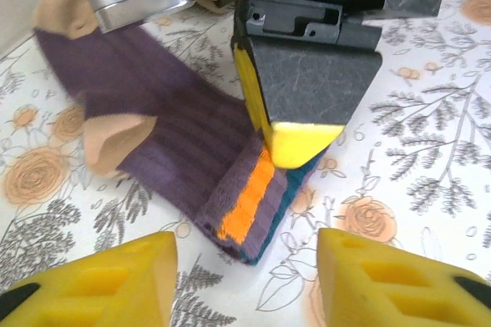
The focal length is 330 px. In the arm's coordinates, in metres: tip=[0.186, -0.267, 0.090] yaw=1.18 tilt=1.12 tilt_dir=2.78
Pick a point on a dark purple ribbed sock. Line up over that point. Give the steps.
Dark purple ribbed sock: pixel (160, 118)
Spot straight below the gripper: (257, 298)
Error right in the image ≈ -0.055 m
Error up in the image ≈ 0.100 m
Image right, in the arm's axes = (cos(yaw), sin(yaw)) = (cos(1.18), sin(1.18)) = (0.381, 0.925)
Image up, in the arm's axes = (-sin(yaw), cos(yaw)) = (-0.925, 0.381)
Move = error right × image right + error up × image up = -0.055 × (0.381, 0.925) + 0.100 × (-0.925, 0.381) = (-0.113, -0.013) m
New position = tip + move = (0.186, -0.267) + (-0.113, -0.013) = (0.073, -0.280) m
Length of the move = √((-0.113)² + (-0.013)²) = 0.114 m
Lined up before moving (within 0.02 m)? 0.114 ≥ 0.02, so no
